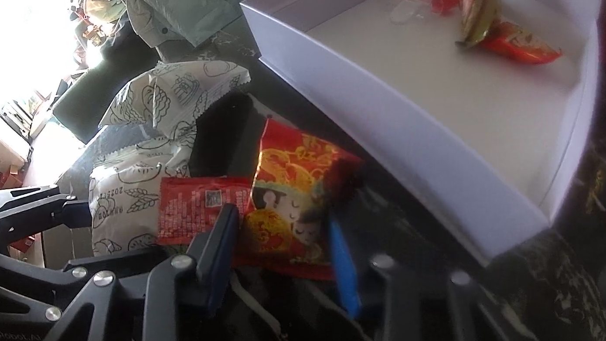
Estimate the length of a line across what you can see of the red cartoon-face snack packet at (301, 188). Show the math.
Real size ≈ 6.6 cm
Edges: (280, 272), (315, 137)
Size in the image = √((315 − 280)² + (272 − 137)²) = 139 px
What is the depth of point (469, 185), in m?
0.081
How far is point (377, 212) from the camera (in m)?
0.128
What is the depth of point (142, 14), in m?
0.607
